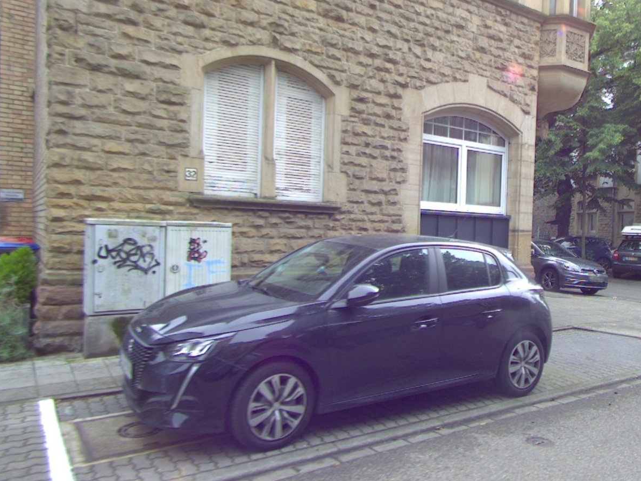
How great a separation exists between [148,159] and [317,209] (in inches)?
89.8

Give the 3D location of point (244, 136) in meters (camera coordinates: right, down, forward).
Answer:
(-0.99, -1.33, 7.18)

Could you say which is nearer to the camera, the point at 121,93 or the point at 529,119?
the point at 121,93

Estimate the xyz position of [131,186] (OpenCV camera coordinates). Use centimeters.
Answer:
(-215, -59, 637)

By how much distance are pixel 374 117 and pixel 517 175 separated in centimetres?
339

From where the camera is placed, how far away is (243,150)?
7.17 m

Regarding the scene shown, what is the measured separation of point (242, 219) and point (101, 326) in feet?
6.73

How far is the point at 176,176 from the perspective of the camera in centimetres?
659

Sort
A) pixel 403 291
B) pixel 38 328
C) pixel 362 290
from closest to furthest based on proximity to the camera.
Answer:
pixel 362 290 → pixel 403 291 → pixel 38 328

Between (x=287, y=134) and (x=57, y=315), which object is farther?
(x=287, y=134)

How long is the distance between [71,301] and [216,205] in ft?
6.27

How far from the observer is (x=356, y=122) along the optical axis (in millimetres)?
7792

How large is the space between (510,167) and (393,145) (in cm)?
284

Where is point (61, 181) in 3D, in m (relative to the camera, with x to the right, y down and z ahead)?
(-2.74, -0.61, 6.01)

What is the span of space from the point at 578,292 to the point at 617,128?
8.77 meters

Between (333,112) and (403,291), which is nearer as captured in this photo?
(403,291)

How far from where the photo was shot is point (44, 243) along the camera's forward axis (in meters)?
5.97

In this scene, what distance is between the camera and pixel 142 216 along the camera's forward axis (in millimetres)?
5988

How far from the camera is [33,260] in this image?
22.0ft

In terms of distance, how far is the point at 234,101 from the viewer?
23.3ft

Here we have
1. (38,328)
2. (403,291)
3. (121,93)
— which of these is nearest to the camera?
(403,291)

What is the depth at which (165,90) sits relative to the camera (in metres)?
6.47

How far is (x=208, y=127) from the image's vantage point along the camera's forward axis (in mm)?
6938
